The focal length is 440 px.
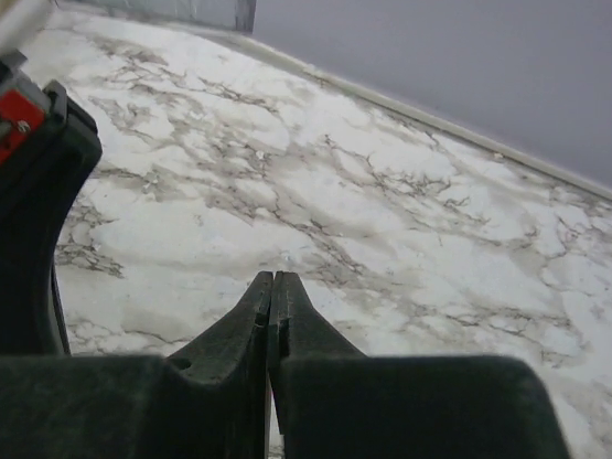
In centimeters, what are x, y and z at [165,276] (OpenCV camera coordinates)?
(-11.6, 3.9, 35.8)

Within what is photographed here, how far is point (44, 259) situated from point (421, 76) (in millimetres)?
511

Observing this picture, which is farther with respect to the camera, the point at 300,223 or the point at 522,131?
the point at 522,131

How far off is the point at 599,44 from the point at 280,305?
1.608ft

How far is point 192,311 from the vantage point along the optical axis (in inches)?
13.63

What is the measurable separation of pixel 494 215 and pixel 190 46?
41.1 centimetres

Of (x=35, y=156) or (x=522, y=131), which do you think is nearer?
(x=35, y=156)

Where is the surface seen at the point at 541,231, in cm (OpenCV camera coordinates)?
(25.6, 0.2, 47.4)

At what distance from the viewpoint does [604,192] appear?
531 mm

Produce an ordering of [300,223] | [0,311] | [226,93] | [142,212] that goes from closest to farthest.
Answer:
[0,311]
[142,212]
[300,223]
[226,93]

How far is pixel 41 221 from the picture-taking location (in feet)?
0.332

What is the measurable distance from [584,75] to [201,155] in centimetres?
41.5

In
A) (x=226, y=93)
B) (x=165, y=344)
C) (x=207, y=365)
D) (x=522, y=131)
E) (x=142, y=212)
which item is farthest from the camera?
(x=522, y=131)

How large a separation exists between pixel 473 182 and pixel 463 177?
0.041 ft

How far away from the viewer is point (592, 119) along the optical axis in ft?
1.633

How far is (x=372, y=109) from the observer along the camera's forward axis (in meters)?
0.531

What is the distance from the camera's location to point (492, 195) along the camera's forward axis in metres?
0.488

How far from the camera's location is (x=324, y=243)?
0.408m

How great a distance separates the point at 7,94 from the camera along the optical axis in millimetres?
80

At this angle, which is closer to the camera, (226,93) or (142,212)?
(142,212)

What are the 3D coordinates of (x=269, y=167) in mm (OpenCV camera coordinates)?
(-38, -64, 446)

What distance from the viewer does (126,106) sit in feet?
1.489

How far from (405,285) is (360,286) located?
43 millimetres
